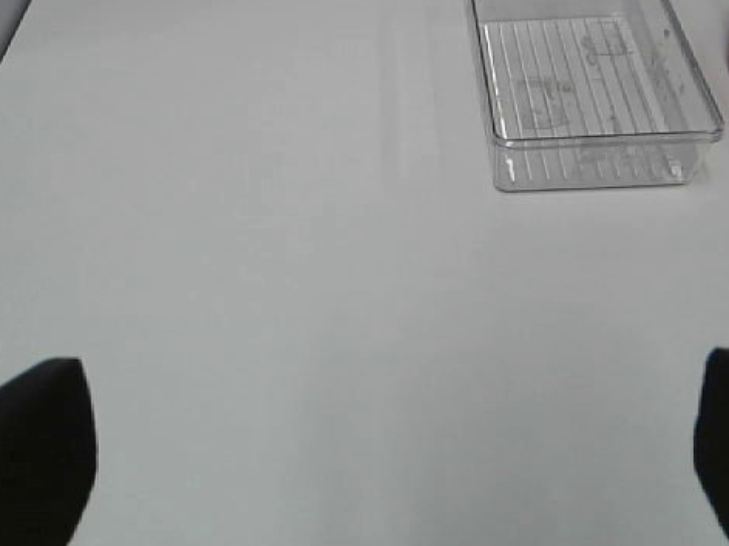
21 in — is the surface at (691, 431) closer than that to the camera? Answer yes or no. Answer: yes
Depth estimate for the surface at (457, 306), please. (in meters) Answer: Its depth is about 0.420 m.
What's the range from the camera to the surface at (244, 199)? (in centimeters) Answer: The surface at (244, 199) sits about 47.1 cm away.
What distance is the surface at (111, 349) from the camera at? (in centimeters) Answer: 41.4 cm from the camera.
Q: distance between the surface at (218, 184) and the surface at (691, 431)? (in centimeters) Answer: ~30.1 cm
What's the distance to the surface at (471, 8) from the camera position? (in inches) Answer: Maybe 19.8 in.
